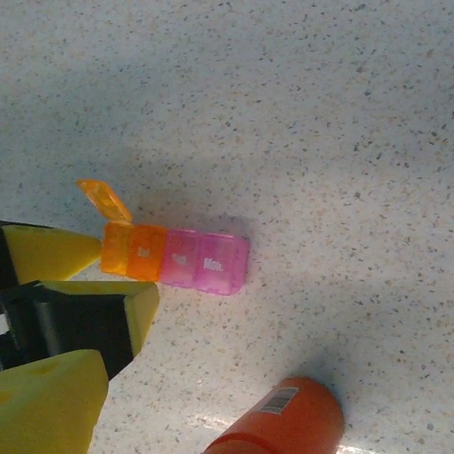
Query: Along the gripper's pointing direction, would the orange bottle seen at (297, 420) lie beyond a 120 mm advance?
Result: no
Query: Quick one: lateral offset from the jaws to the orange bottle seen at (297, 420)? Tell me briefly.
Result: About 5 mm to the right, I think.
